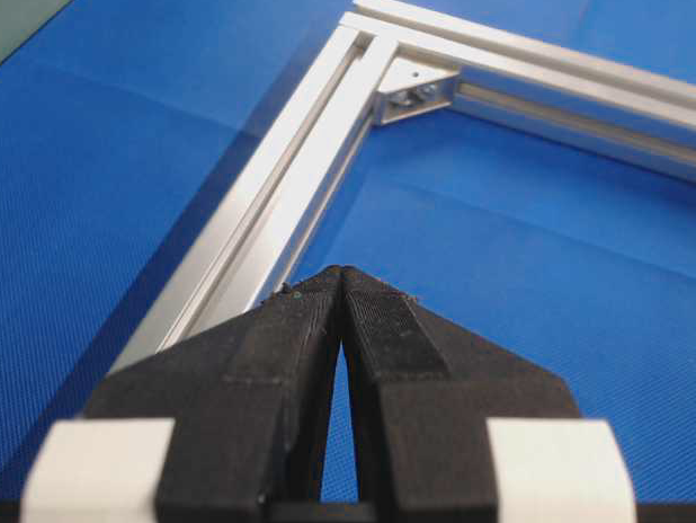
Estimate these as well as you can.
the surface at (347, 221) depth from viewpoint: 10.9 in
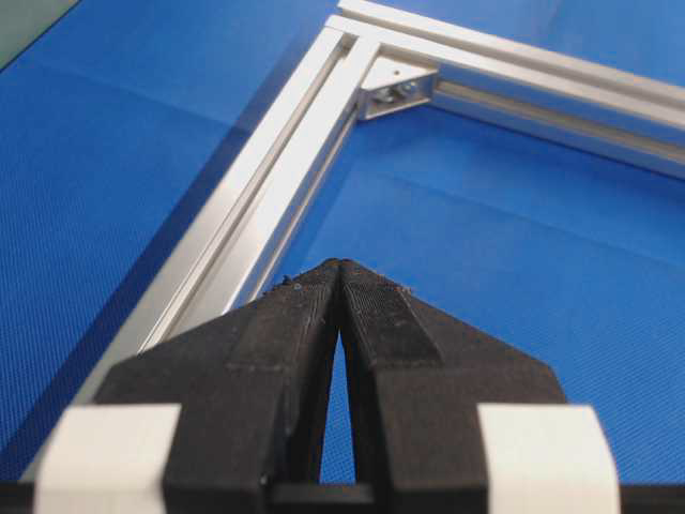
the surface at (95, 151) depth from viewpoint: 11.5 in
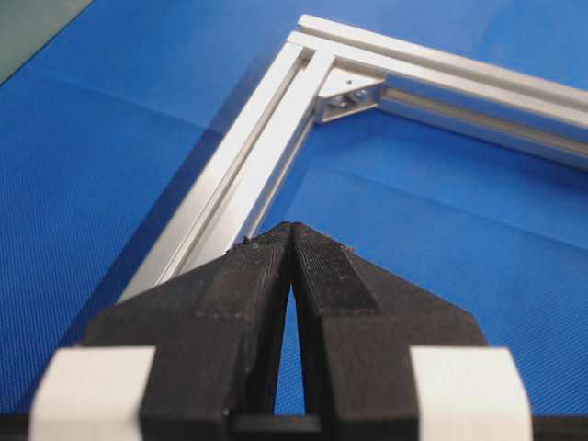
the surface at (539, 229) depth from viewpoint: 10.9 in
